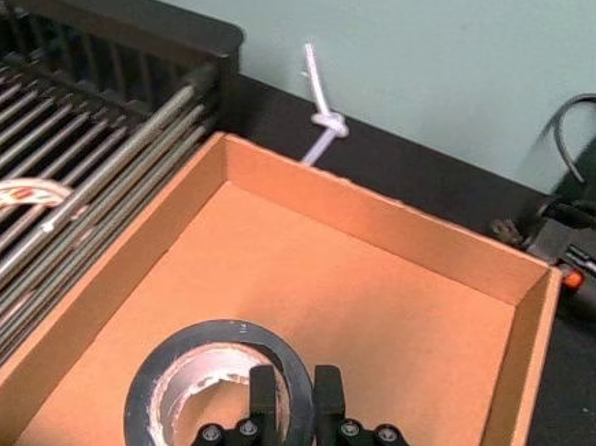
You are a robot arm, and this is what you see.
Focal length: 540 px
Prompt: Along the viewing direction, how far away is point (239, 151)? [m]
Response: Depth: 0.325 metres.

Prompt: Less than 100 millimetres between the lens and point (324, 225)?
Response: No.

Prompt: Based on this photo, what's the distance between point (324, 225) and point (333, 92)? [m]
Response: Roughly 0.123 metres in a straight line.

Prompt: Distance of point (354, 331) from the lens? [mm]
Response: 286 millimetres or so.

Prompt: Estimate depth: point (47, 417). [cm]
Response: Its depth is about 24.6 centimetres.

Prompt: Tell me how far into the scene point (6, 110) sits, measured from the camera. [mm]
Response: Depth: 363 millimetres.

